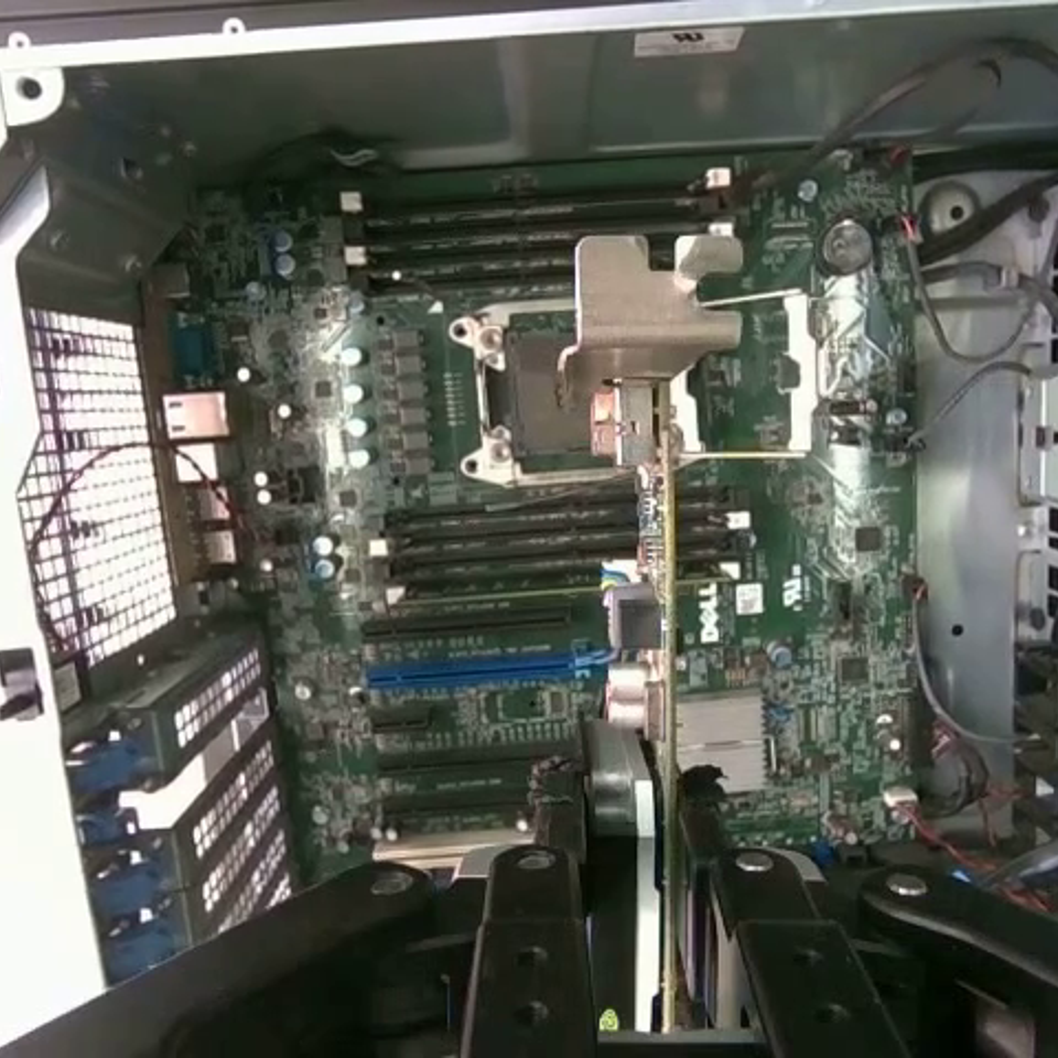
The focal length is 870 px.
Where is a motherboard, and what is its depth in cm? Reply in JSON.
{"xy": [441, 530], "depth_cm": 36.8}
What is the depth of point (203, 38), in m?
0.201
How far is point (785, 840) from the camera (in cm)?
39.9
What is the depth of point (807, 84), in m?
0.278
